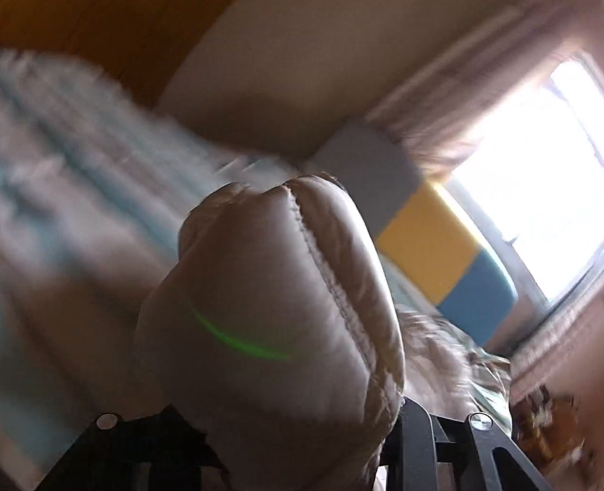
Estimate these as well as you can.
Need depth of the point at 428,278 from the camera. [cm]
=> 107.2 cm
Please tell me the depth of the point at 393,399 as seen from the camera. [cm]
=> 6.5 cm
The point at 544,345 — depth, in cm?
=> 113.1 cm
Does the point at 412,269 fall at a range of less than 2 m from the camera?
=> Yes
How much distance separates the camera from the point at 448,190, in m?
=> 1.311 m
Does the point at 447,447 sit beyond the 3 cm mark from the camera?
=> Yes
